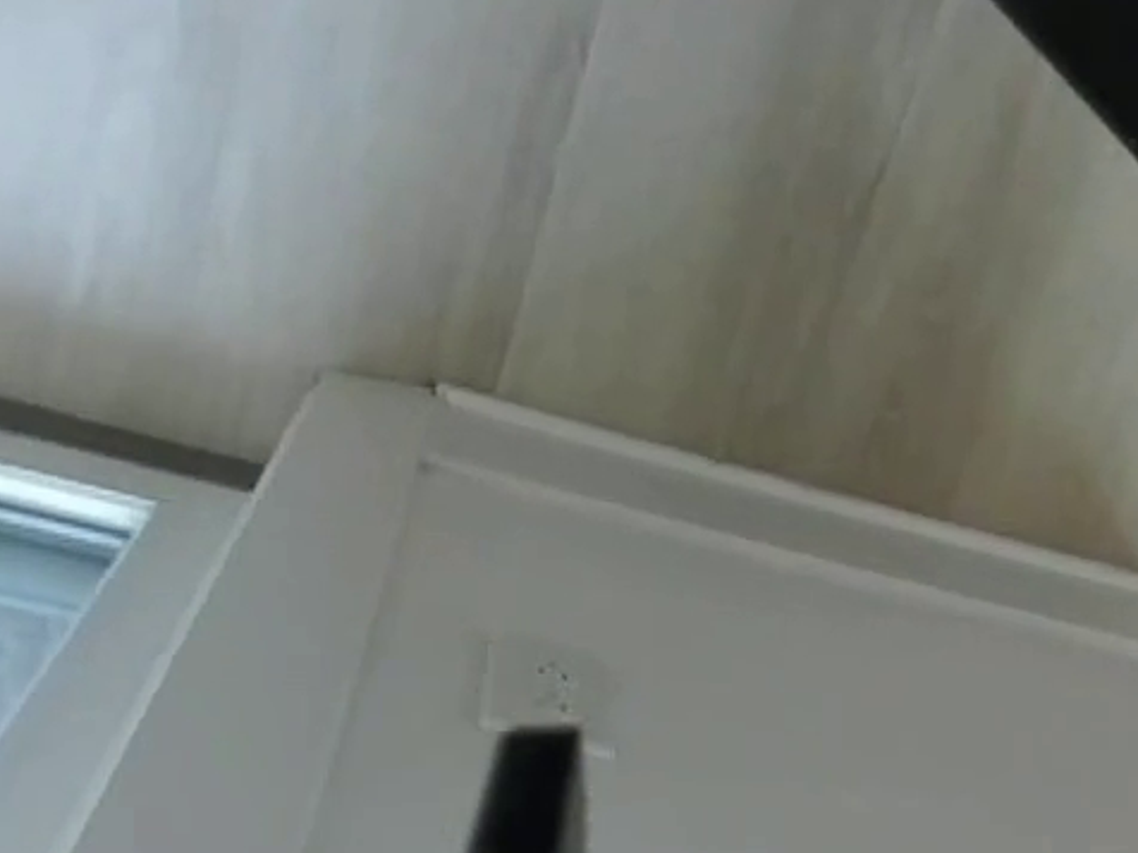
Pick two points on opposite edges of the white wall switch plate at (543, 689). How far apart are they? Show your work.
Physical span ≈ 6.9 cm
Edges: (484, 677), (612, 709)
Span in pixels = √((612 − 484)² + (709 − 677)²) = 132 px
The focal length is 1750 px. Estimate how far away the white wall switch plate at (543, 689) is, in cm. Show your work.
Depth = focal length × physical span / span in pixels = 1750 × 6.9 / 132 = 91.5 cm
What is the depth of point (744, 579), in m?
1.180
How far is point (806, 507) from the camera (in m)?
1.350
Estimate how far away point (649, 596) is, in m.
1.093
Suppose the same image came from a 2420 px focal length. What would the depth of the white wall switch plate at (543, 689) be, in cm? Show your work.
Depth = focal length × physical span / span in pixels = 2420 × 6.9 / 132 = 126.5 cm
